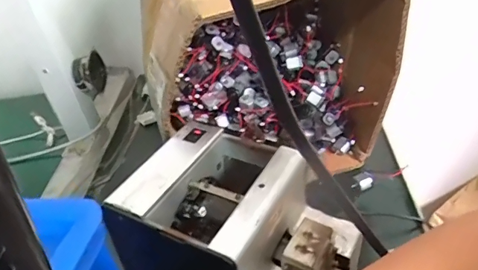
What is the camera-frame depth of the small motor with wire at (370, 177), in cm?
52.2
